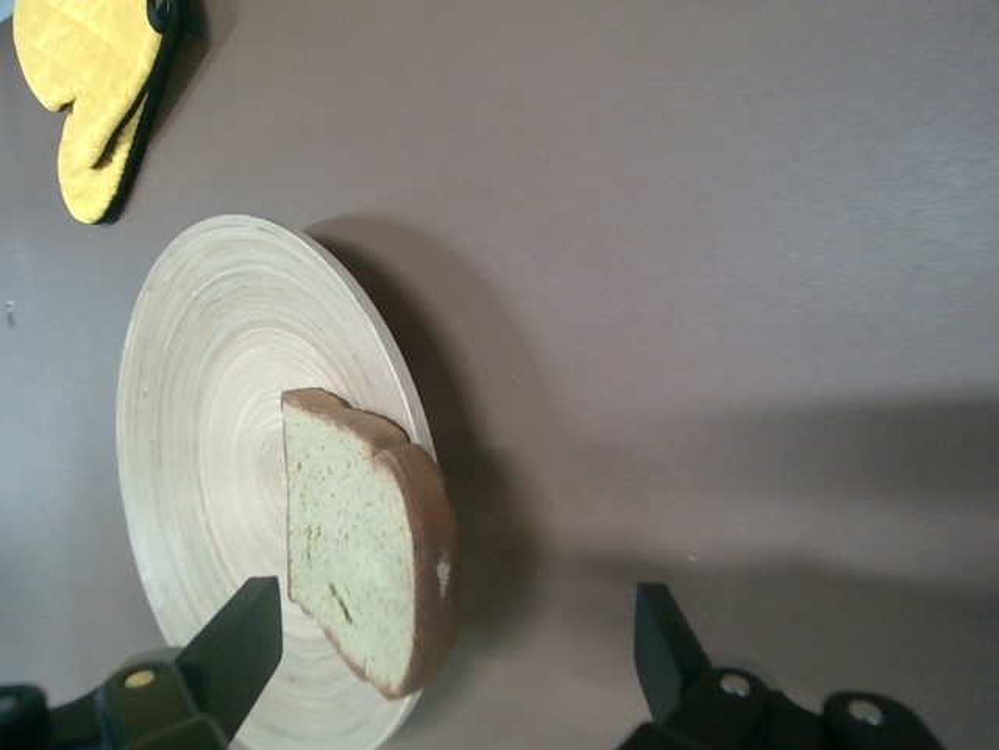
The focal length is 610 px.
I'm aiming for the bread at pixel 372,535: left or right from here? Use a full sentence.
The lateral correction needed for the bread at pixel 372,535 is to the left.
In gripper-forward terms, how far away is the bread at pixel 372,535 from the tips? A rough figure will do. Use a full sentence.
Only counting the approach direction, the bread at pixel 372,535 is forward of the fingertip plane by 8 centimeters.
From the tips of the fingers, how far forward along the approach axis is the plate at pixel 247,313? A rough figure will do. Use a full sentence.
In the pointing direction, the distance still to close between the jaws and the plate at pixel 247,313 is 20 centimeters.
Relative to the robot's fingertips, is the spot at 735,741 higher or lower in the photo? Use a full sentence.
The spot at 735,741 is lower in the photo.
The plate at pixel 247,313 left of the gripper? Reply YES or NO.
YES
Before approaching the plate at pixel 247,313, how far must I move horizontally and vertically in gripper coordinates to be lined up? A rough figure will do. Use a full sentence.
The gripper should go 14 centimeters to the left and 7 centimeters up.
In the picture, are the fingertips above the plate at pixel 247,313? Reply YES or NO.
NO.
